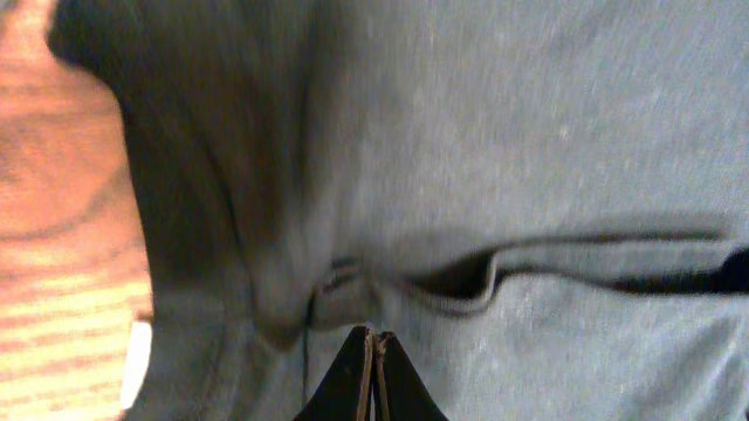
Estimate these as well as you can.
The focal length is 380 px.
Q: How much more must the gripper move forward for its fingers to be level with the dark garment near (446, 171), in m?
A: ~0.027 meters
Q: Where do I need to move, side to side and up and down, to be pointing at the dark garment, in m?
A: right by 0.020 meters, up by 0.036 meters
